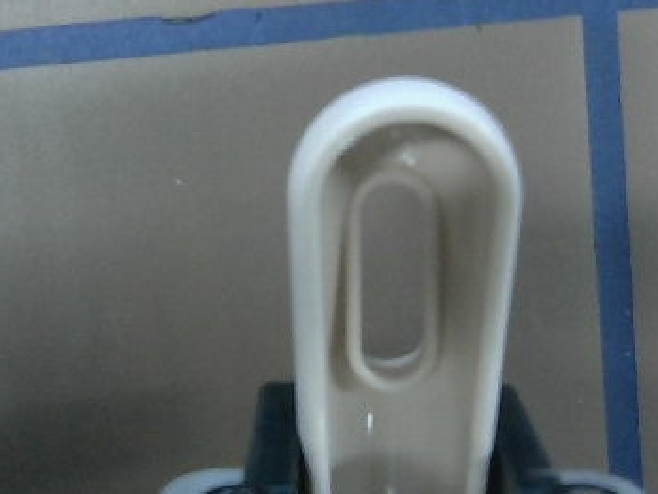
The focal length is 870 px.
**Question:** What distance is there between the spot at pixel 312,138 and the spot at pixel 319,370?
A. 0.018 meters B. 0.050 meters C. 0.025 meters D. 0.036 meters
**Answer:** D

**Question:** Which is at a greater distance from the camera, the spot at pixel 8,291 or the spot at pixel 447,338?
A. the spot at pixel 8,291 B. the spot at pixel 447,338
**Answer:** A

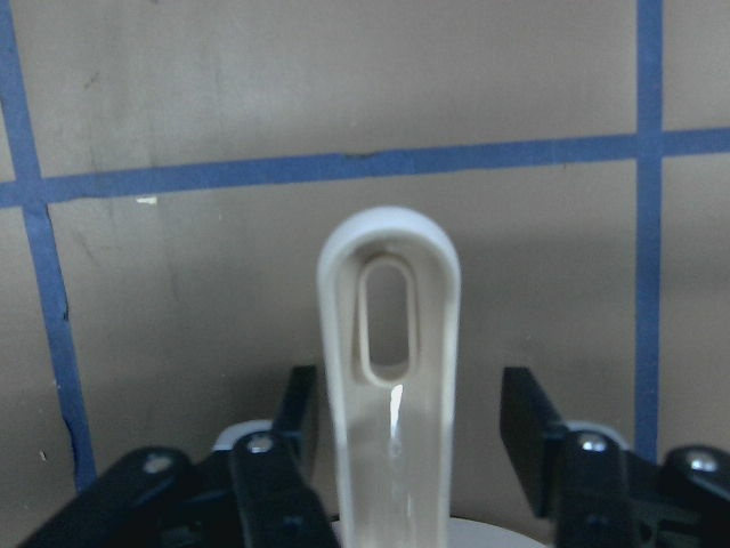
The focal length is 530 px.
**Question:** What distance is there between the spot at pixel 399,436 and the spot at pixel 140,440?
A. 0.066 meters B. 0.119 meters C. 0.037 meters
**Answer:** B

